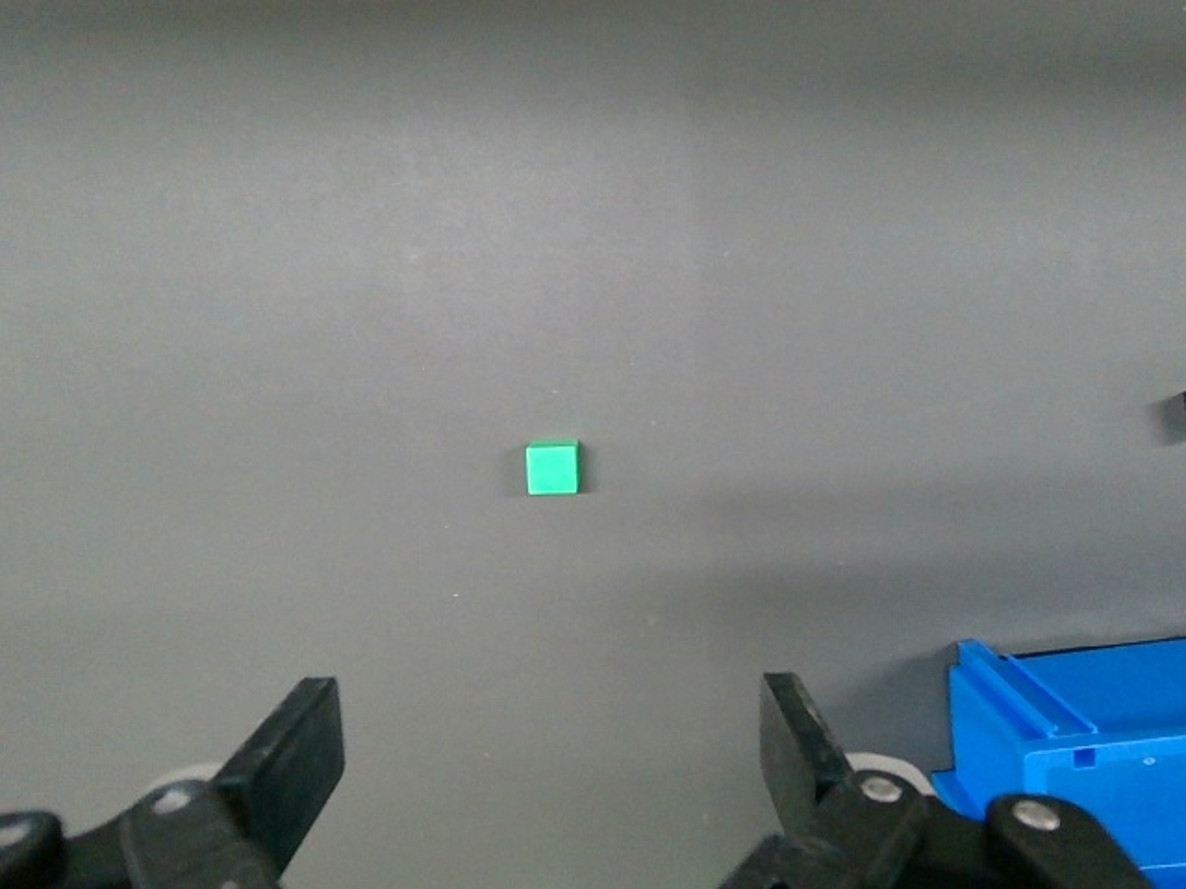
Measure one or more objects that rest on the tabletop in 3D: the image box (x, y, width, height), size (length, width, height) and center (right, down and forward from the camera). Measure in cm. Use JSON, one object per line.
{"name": "green cube", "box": [526, 439, 54, 56], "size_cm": [3.9, 3.6, 1.7], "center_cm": [-3.0, 1.7, 55.7]}

